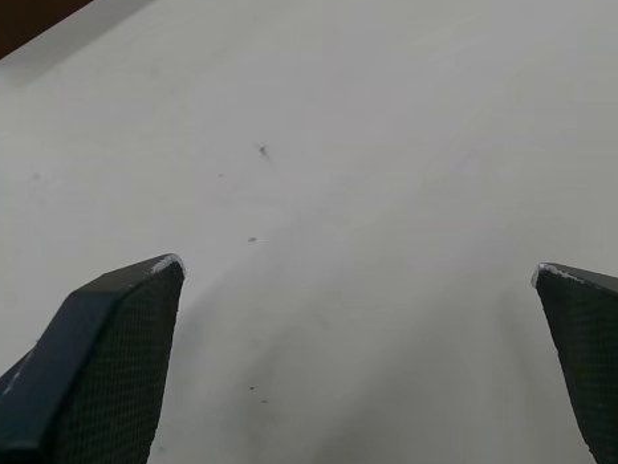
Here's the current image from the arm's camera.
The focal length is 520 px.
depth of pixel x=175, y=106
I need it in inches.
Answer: 6.8 inches
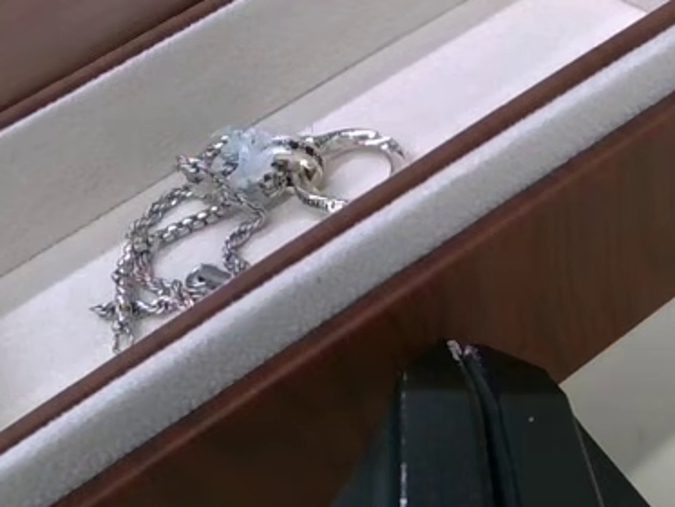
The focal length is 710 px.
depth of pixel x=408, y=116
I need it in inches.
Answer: 6.0 inches
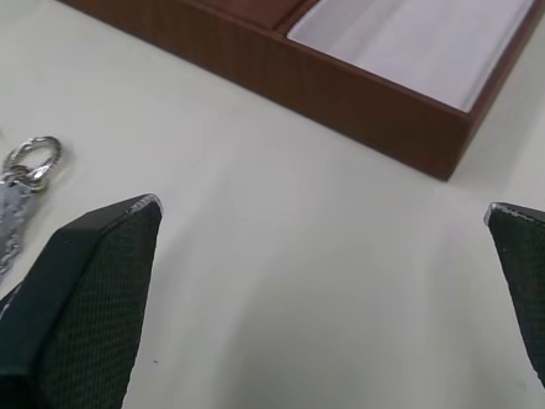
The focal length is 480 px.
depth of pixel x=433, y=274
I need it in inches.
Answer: 5.3 inches
